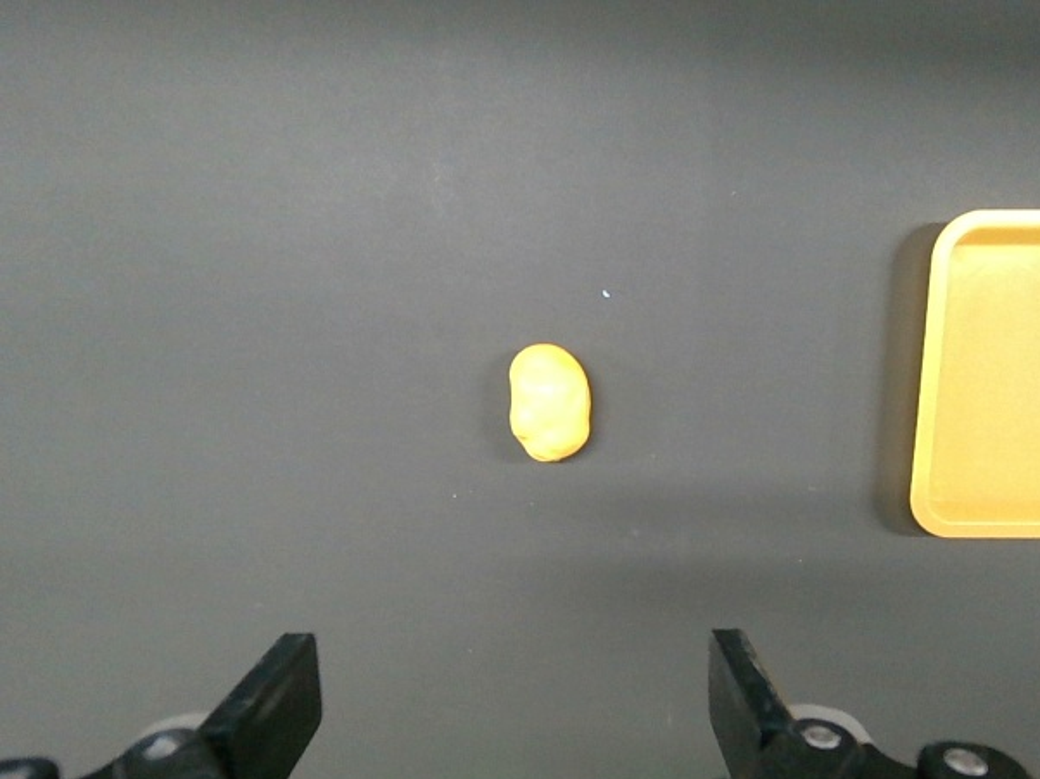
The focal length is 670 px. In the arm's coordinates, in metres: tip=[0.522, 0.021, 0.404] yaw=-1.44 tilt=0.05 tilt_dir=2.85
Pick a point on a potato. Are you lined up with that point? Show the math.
Potato: pixel (550, 403)
Spot straight below the gripper: (555, 438)
Gap right in the image ≈ -0.003 m
Gap up in the image ≈ 0.028 m
Image right, in the arm's axes = (cos(yaw), sin(yaw)) = (cos(-1.44), sin(-1.44)) = (0.130, -0.991)
Image up, in the arm's axes = (-sin(yaw), cos(yaw)) = (0.991, 0.130)
Move = gap right * image right + gap up * image up = -0.003 * (0.130, -0.991) + 0.028 * (0.991, 0.130) = (0.027, 0.007) m
Target = tip + move = (0.522, 0.021) + (0.027, 0.007) = (0.549, 0.028) m
Length of the move = sqrt(0.027^2 + 0.007^2) = 0.028 m
Lined up (within 0.02 m)? 0.028 >= 0.02, so no
